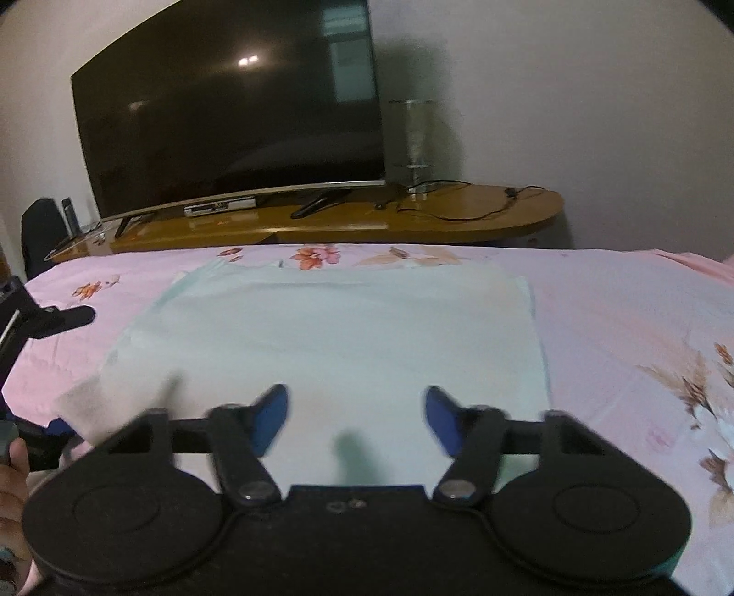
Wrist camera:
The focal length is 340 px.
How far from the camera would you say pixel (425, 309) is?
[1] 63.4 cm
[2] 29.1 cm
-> [2] 29.1 cm
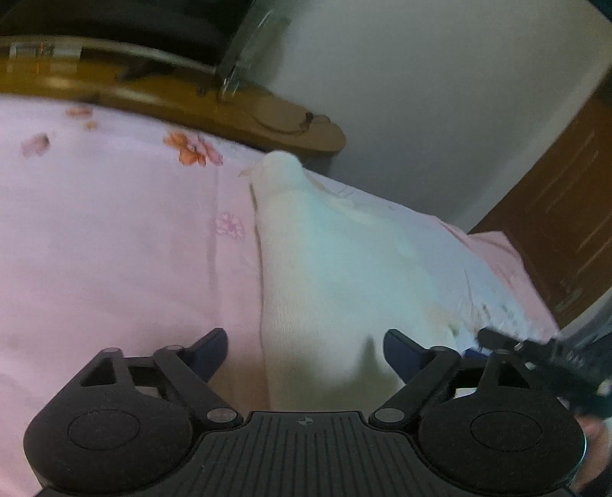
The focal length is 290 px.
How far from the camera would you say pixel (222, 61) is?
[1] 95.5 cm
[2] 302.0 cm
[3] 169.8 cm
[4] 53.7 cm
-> [4] 53.7 cm
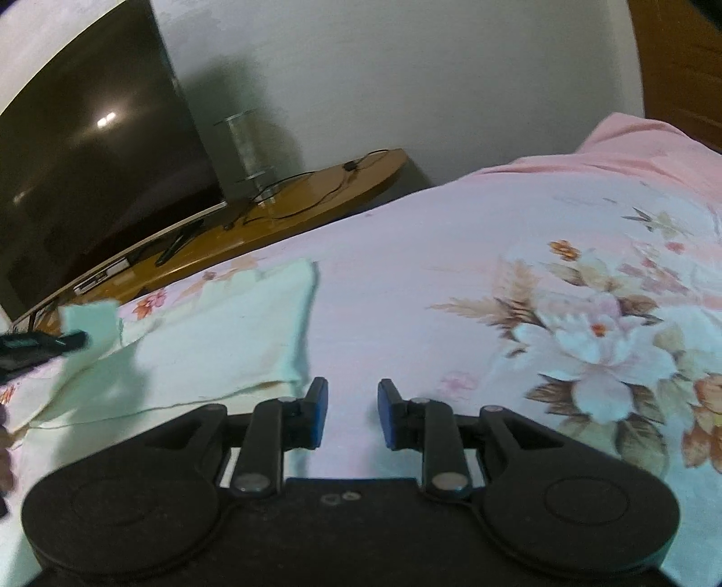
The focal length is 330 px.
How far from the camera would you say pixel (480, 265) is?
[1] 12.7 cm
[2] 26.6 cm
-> [2] 26.6 cm
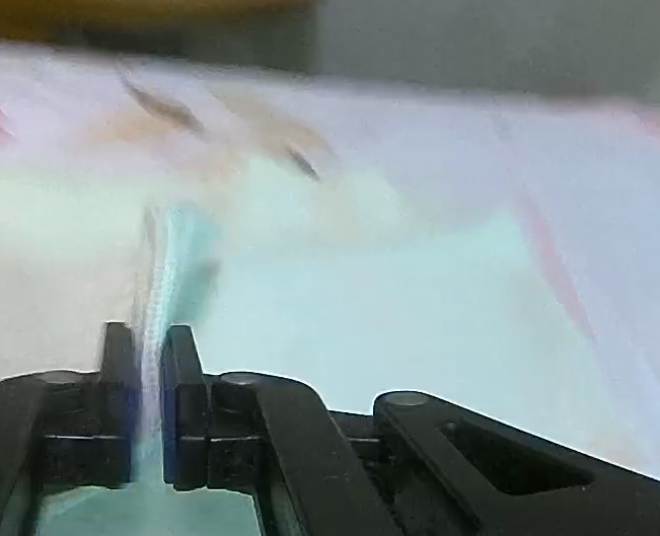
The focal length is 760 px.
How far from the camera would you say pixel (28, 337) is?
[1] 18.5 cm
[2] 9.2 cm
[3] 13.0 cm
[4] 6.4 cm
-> [1] 18.5 cm
